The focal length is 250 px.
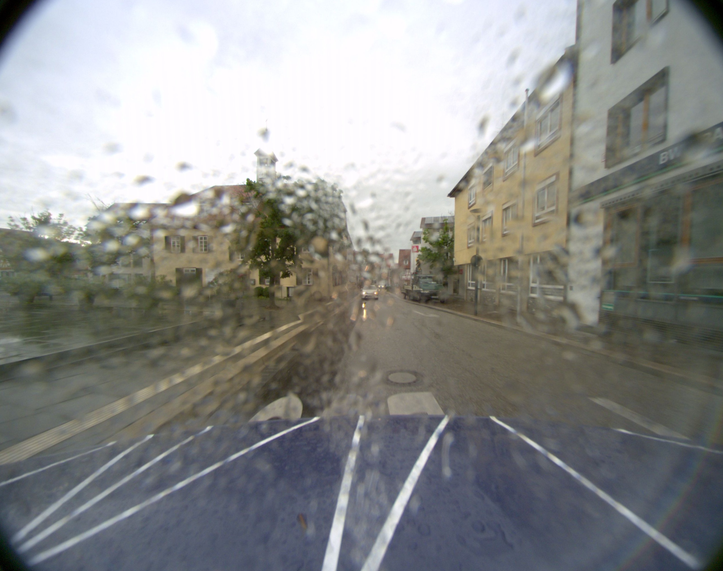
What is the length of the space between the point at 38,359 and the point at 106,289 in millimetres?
11242

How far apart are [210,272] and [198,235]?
3.62 meters

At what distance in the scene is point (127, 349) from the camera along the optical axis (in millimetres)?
5731

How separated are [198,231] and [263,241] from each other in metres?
14.5

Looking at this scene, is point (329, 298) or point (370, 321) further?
point (329, 298)

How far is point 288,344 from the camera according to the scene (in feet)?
22.1

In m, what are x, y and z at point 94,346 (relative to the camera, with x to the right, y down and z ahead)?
(-5.70, 1.24, 5.40)

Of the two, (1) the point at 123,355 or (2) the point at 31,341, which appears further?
(2) the point at 31,341

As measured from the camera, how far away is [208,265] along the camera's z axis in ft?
77.3

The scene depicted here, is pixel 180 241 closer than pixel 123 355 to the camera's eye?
No

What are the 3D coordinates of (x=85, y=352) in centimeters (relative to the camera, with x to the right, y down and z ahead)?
(-554, 129, 507)

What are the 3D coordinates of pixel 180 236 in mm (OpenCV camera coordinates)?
(-16912, -4842, 23564)

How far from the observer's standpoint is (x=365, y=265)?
72017mm

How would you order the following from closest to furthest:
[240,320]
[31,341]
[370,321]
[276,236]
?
[31,341] → [240,320] → [370,321] → [276,236]

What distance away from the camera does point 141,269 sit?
144ft

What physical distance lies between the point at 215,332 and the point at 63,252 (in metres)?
21.6

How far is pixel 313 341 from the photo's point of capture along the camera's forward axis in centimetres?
782

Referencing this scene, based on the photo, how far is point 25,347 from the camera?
5.31m

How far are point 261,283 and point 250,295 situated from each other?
5.96ft

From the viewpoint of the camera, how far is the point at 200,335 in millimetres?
7598

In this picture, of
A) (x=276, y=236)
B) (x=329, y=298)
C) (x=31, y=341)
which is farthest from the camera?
(x=329, y=298)

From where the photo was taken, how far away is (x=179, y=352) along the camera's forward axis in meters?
6.00

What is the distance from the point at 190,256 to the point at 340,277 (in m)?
14.1
